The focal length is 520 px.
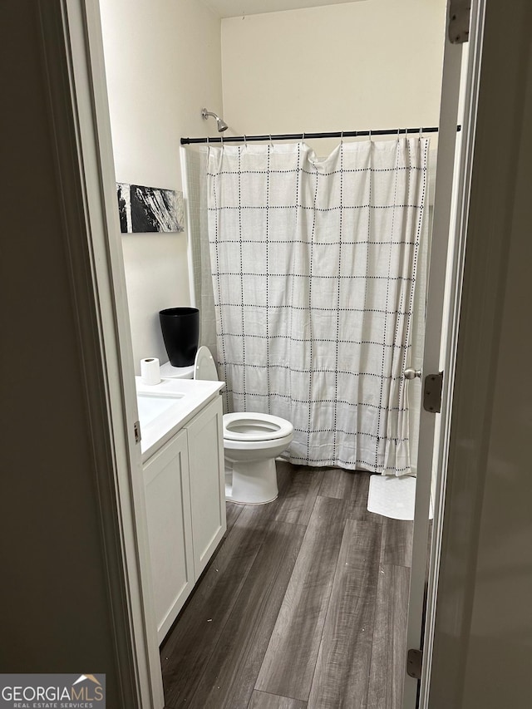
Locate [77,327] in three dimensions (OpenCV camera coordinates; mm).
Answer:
(-415, -61, 1142)

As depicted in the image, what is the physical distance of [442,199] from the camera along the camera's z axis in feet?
3.59

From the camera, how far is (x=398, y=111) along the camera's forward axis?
3.10m

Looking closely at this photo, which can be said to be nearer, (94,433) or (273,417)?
(94,433)

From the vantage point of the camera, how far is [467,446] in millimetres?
1012

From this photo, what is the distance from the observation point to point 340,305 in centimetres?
286

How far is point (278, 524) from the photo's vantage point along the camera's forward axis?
254 centimetres

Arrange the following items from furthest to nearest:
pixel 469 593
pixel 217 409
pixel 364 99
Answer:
pixel 364 99 → pixel 217 409 → pixel 469 593

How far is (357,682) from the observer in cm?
166

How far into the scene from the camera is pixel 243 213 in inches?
113

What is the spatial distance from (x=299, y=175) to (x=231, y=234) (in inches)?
19.6

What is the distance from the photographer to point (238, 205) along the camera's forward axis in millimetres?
2877

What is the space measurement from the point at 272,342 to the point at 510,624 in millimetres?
2128

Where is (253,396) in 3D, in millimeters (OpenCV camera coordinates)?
(-74, 254, 3164)

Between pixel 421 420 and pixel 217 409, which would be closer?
pixel 421 420

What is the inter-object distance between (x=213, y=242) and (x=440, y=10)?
71.6 inches

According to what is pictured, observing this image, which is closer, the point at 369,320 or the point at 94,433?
the point at 94,433

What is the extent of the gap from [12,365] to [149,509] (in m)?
0.63

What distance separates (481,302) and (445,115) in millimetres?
402

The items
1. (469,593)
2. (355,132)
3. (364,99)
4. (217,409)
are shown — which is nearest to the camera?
(469,593)

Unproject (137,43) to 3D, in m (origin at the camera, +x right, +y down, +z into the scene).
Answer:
(-0.59, -1.42, 2.37)

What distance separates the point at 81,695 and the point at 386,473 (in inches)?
78.1

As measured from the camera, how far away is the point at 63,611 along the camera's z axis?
4.58 ft
